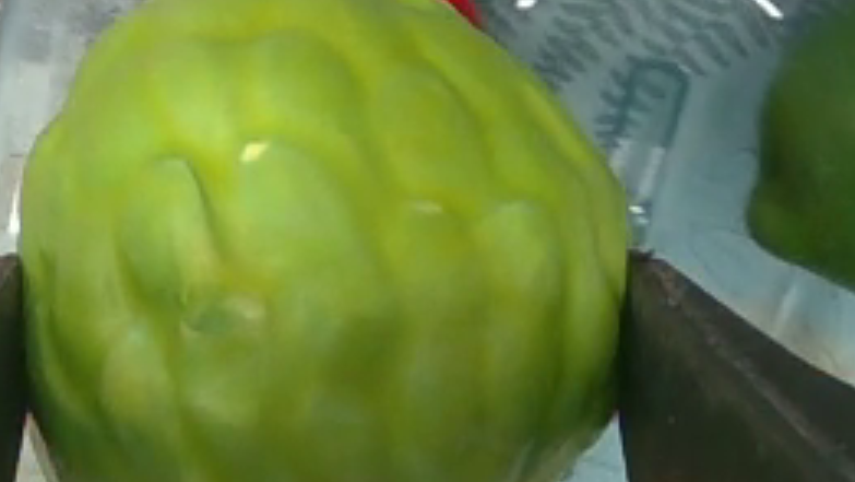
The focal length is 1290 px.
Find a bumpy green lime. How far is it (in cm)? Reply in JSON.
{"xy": [306, 237], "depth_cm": 12.1}
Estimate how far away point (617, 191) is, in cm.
14.6
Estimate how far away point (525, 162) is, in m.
0.135
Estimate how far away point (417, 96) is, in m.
0.133
